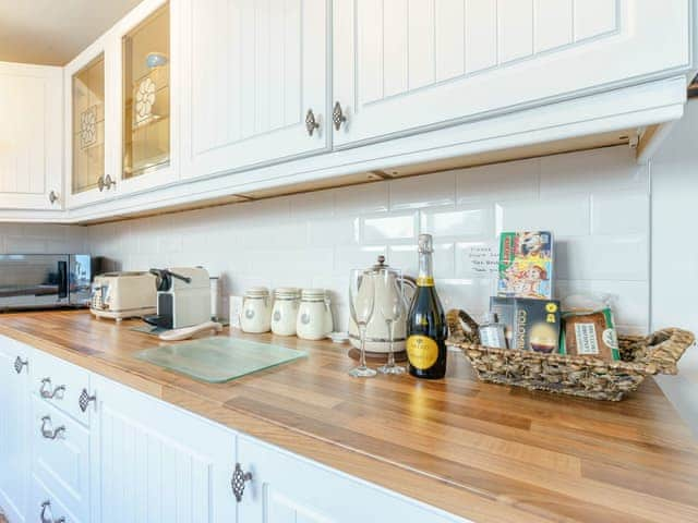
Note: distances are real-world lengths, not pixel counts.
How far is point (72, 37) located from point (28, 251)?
1.22 m

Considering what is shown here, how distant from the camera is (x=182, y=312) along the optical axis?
1.36 m

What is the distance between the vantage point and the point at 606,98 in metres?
0.60

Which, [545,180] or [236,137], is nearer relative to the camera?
[545,180]

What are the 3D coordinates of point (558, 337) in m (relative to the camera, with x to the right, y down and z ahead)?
(0.42, 0.15, 0.75)

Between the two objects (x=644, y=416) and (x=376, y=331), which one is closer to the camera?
(x=644, y=416)

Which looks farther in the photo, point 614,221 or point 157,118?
point 157,118

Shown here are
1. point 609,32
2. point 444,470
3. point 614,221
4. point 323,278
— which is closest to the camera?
point 444,470

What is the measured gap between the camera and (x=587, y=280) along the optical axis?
2.84 ft

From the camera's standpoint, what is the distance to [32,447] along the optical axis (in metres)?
1.30

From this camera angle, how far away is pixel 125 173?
149cm

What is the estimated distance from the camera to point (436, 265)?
106 centimetres

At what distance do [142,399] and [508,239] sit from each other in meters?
0.91

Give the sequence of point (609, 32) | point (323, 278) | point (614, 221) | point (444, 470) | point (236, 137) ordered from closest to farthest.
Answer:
point (444, 470)
point (609, 32)
point (614, 221)
point (236, 137)
point (323, 278)

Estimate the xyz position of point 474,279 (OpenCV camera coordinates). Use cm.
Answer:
(34, 5, 100)

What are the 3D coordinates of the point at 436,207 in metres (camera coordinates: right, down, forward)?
(0.25, -0.15, 1.07)

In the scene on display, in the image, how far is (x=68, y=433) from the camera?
1.10 meters

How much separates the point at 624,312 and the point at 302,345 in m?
0.82

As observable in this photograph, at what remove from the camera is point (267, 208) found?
1.44 m

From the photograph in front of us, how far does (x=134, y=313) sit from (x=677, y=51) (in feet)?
5.98

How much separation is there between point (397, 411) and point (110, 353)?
0.84 meters

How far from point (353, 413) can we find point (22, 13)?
6.77 feet

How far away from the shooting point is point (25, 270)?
187cm
